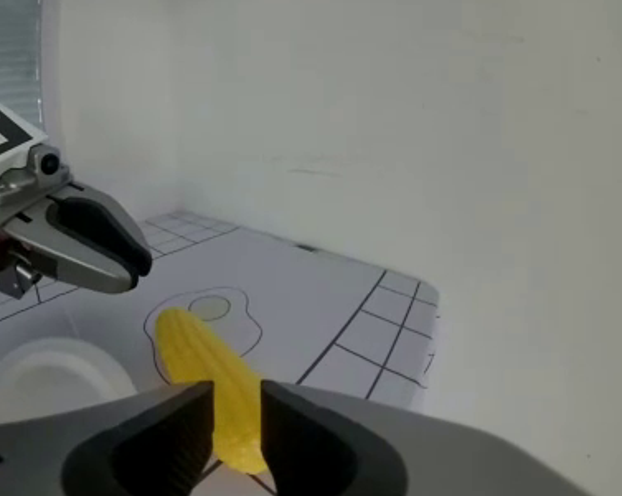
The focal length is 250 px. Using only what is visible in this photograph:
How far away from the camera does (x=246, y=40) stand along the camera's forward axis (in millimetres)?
361

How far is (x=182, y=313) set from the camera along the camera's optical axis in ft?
0.594

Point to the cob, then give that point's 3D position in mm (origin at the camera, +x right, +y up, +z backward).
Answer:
[197, 346], at (-76, -69, -151)

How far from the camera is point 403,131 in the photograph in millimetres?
316

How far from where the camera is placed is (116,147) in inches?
16.03

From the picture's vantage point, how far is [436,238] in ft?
1.101

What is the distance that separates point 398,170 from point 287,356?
27.1 centimetres

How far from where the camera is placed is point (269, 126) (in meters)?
0.401

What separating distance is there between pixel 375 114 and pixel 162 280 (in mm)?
361

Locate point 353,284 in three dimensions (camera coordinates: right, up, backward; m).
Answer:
(0.057, -0.047, -0.333)

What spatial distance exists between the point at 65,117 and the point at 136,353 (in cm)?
48.7

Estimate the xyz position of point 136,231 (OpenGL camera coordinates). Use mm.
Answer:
(-147, 16, -177)

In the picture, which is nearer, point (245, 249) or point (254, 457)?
point (254, 457)

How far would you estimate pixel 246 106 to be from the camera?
407mm

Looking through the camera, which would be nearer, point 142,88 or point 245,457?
point 245,457

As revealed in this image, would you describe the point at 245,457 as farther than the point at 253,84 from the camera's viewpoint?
No

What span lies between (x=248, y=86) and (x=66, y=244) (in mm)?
407

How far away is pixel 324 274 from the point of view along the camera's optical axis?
34.9 centimetres

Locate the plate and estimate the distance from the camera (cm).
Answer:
[47, 381], 11.1 cm
